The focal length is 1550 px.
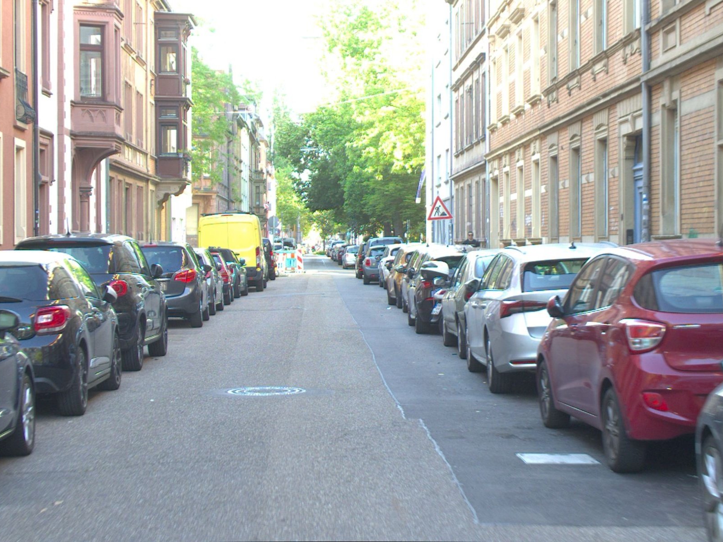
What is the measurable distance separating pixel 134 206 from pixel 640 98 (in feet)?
86.9

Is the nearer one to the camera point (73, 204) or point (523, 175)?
point (73, 204)

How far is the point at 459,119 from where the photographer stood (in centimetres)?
6736

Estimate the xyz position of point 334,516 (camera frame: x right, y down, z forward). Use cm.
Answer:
(-15, 133, 845)

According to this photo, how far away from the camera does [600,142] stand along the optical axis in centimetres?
3228

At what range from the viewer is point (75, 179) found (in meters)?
38.5

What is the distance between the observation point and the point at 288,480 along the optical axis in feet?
31.3

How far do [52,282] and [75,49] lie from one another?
2623cm

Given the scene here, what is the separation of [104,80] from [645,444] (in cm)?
3413

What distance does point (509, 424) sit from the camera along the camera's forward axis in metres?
12.7

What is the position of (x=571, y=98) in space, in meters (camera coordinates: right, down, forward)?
(4.86, -3.98, 35.92)

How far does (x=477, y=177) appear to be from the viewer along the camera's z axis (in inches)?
2323

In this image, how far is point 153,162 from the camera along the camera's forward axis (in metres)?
56.3

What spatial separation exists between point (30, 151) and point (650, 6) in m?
13.8

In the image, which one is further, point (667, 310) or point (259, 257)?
point (259, 257)

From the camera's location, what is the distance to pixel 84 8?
39452mm

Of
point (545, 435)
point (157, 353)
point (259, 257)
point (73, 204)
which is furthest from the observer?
point (259, 257)

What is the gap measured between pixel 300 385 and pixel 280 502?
23.6 ft

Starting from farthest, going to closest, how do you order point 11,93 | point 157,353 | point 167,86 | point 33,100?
point 167,86 → point 33,100 → point 11,93 → point 157,353

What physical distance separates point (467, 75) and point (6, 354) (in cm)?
5355

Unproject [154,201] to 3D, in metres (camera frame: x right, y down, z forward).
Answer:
(-7.58, -2.52, 56.58)

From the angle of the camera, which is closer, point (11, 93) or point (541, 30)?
point (11, 93)

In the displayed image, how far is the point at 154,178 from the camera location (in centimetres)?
5658
